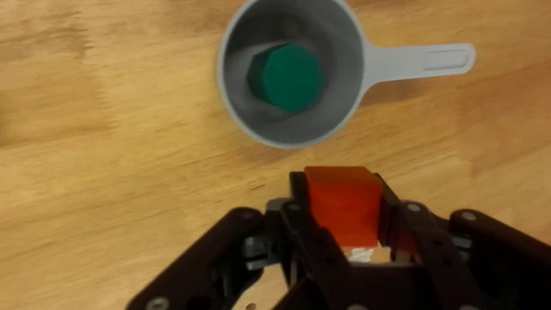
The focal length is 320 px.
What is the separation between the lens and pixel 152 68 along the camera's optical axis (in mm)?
202

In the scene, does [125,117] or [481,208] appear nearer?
[125,117]

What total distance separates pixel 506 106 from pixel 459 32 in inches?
3.95

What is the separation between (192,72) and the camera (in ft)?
0.689

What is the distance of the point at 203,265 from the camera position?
93 millimetres

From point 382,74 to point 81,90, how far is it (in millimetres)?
183

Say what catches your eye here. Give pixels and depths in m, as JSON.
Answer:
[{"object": "dark green block", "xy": [293, 78], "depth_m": 0.185}]

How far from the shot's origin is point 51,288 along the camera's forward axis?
0.219m

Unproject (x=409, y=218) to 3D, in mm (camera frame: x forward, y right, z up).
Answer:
(117, 49, -23)

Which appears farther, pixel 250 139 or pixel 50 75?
pixel 250 139

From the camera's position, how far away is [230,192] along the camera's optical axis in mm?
242

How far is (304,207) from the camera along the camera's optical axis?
0.415 feet

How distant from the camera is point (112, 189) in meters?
0.214

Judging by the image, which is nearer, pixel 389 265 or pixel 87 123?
pixel 389 265

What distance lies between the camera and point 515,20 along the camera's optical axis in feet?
0.937

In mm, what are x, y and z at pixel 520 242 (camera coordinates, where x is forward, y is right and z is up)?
(103, 80, -28)

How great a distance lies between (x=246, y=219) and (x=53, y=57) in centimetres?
15.9

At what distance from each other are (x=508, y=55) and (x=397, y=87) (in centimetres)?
12.4
